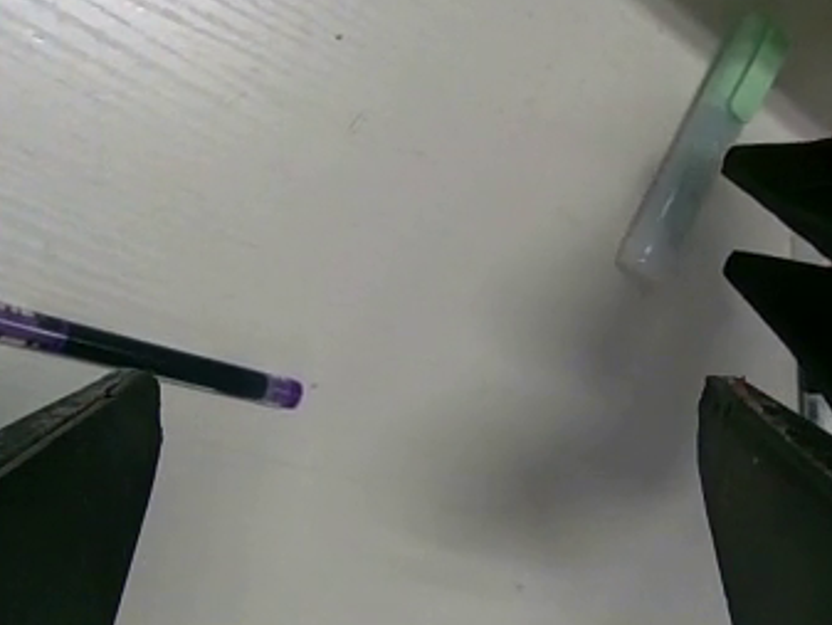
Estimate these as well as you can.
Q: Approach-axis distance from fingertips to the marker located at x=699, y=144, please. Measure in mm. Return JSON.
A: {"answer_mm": 208}
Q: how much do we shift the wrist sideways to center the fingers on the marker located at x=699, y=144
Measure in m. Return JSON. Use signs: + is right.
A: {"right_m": 0.100}
